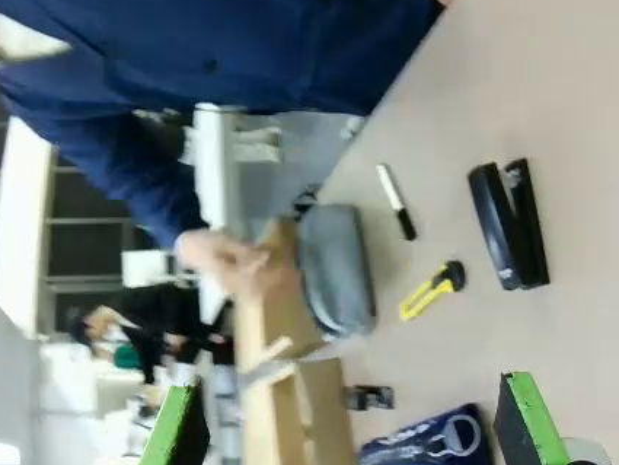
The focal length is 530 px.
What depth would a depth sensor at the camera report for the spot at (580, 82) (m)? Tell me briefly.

The estimated depth of the spot at (580, 82) from the camera is 0.397 m.

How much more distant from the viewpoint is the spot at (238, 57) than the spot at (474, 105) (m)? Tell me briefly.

The extra depth of the spot at (238, 57) over the spot at (474, 105) is 0.177 m.

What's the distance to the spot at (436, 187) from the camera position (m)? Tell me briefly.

The camera is separated from the spot at (436, 187) by 0.621 m.

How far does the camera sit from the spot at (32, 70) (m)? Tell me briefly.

Measured from the camera, the spot at (32, 70) is 0.704 m away.

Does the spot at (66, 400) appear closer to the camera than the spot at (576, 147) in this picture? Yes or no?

No.

